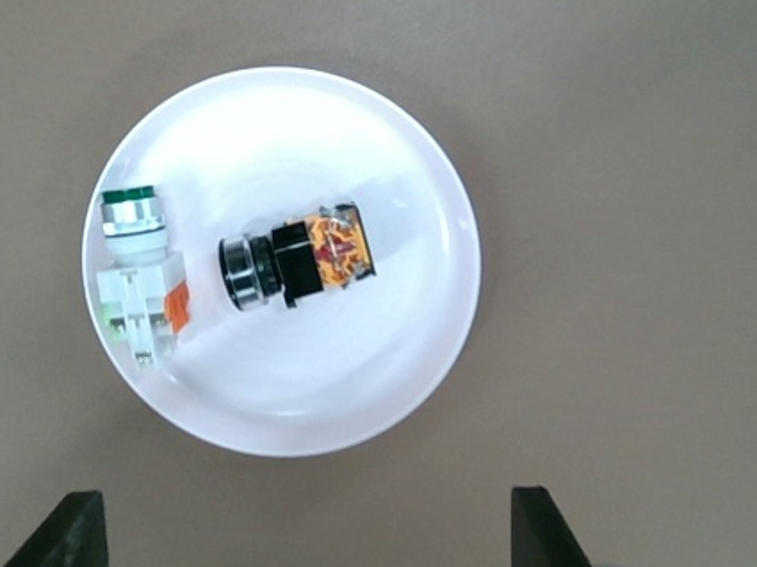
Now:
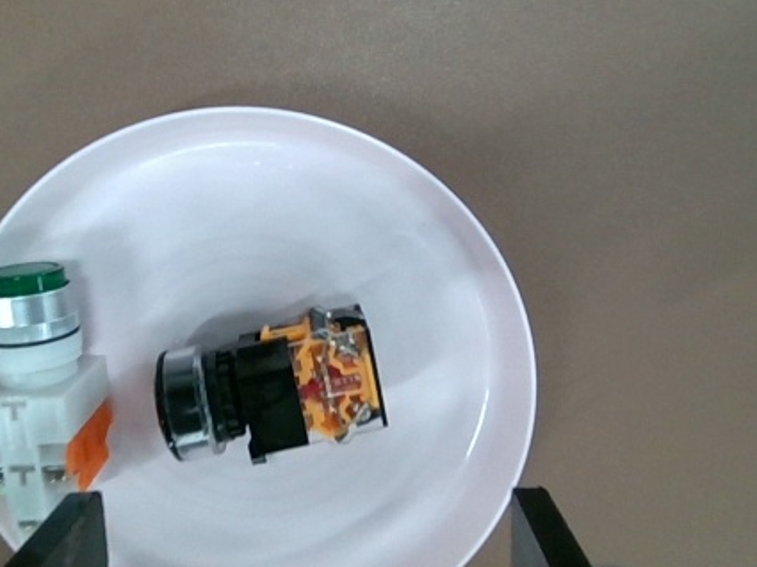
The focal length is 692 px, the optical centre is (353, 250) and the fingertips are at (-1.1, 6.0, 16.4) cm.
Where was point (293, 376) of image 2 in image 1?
[310, 245]
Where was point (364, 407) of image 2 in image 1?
[359, 264]
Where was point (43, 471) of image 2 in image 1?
[150, 317]
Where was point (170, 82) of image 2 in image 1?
[214, 58]
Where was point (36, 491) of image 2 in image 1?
[146, 331]
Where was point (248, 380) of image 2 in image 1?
[281, 249]
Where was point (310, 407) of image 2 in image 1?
[323, 265]
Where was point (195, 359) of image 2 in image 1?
[244, 242]
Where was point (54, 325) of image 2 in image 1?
[150, 221]
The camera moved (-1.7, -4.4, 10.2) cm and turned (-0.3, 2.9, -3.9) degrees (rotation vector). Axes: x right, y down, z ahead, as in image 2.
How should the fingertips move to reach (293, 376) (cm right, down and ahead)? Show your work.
Same point in image 1: (310, 245)
Lens distortion: small
Without the rotation = (310, 245) rotated by (0.3, -2.9, 3.9) degrees = (275, 237)
Disparity in y = 237 − 376 = -139 px
Pixels from centre = 237 − 250 = -13 px
Depth = (focal length × move down − pixels from centre × move ahead) ÷ disparity = (692 × (-4.4) − (-13) × 10.2) ÷ (-139) = (-3044.8 − (-132.6)) ÷ (-139) = -2912.2 ÷ (-139) = 21.0 cm
Right of the camera = (x − centre x) × depth ÷ focal length = (293 − 353) × 21.0 ÷ 692 = -1.8 cm
Down from the camera = (y − centre y) × depth ÷ focal length = (376 − 250) × 21.0 ÷ 692 = 3.8 cm
From the fingertips = (right, down, depth) − fingertips = (-1.8, 3.8, 21.0) − (-1.1, 6.0, 16.4) = (-0.7, -2.2, 4.6) cm
Between the fingers? no
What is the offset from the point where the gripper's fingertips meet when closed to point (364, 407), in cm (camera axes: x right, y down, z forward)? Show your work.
Same point in image 1: (359, 264)
Lens distortion: small
Without the rotation = (359, 264) rotated by (0.3, -2.9, 3.9) degrees = (323, 260)
Disparity in y = 260 − 407 = -147 px
Pixels from centre = 260 − 250 = 10 px
Depth = (focal length × move down − pixels from centre × move ahead) ÷ disparity = (692 × (-4.4) − 10 × 10.2) ÷ (-147) = (-3044.8 − 102) ÷ (-147) = -3146.8 ÷ (-147) = 21.4 cm
Right of the camera = (x − centre x) × depth ÷ focal length = (364 − 353) × 21.4 ÷ 692 = 0.3 cm
Down from the camera = (y − centre y) × depth ÷ focal length = (407 − 250) × 21.4 ÷ 692 = 4.9 cm
From the fingertips = (right, down, depth) − fingertips = (0.3, 4.9, 21.4) − (-1.1, 6.0, 16.4) = (1.4, -1.1, 5.0) cm
Between the fingers? no
